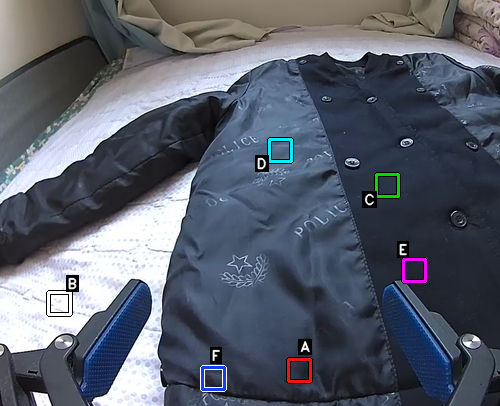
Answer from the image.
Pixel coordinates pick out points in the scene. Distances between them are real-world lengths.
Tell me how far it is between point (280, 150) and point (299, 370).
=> Roughly 20.7 cm.
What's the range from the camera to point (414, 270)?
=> Its depth is about 15.8 cm.
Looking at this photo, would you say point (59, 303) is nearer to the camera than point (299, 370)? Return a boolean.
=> false
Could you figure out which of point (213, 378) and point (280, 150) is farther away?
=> Looks like point (280, 150).
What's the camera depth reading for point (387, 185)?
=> About 22.1 cm.
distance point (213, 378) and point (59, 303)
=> About 19.4 cm, straight-line.
